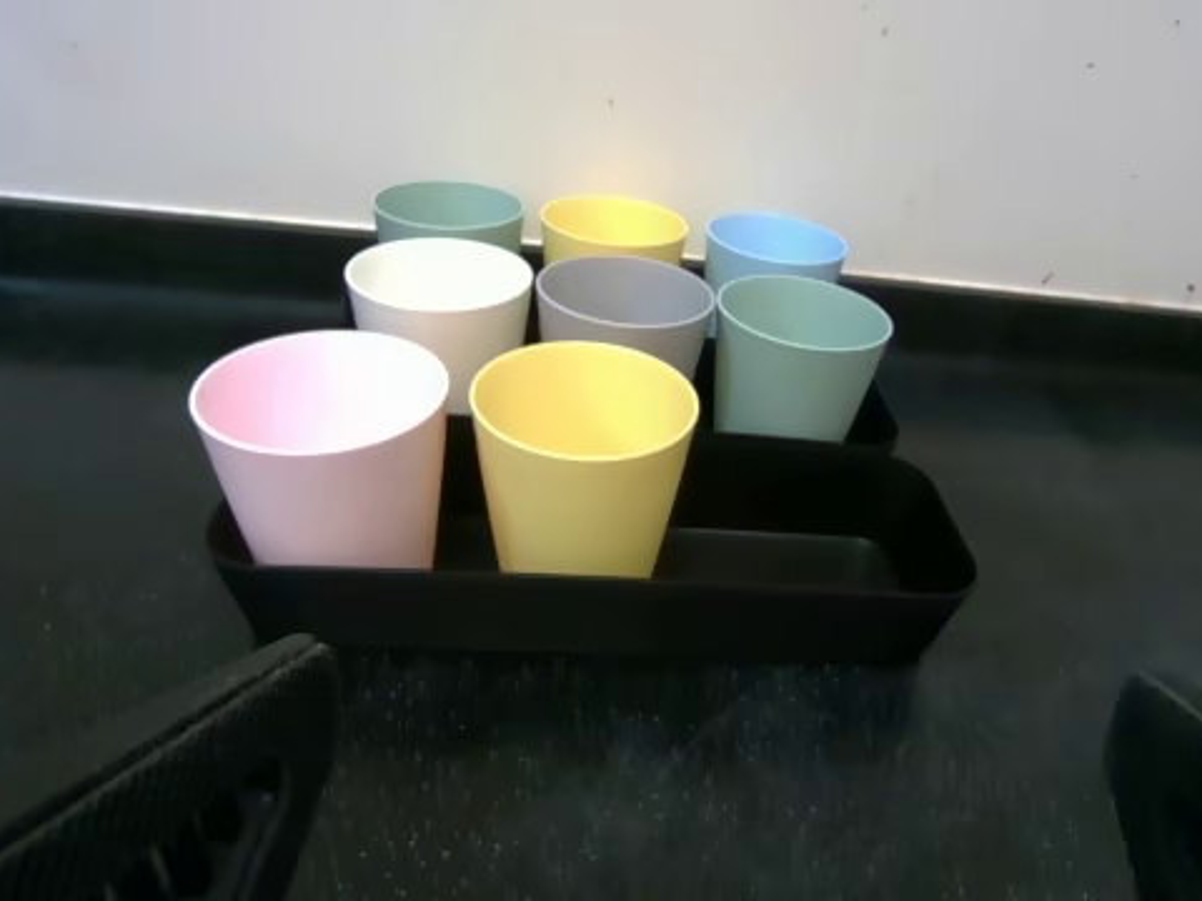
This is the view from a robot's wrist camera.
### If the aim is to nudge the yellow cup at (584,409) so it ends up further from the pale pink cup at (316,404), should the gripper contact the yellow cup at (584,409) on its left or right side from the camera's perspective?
left

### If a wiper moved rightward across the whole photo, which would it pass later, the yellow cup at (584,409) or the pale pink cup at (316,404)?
the yellow cup

